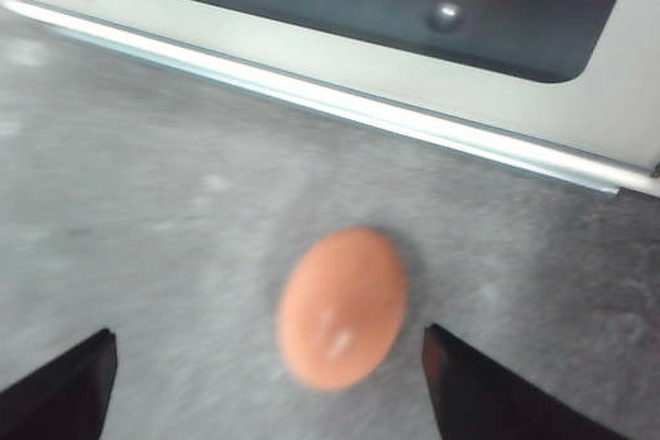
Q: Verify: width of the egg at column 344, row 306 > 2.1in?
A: No.
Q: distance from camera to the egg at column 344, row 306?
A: 19.0cm.
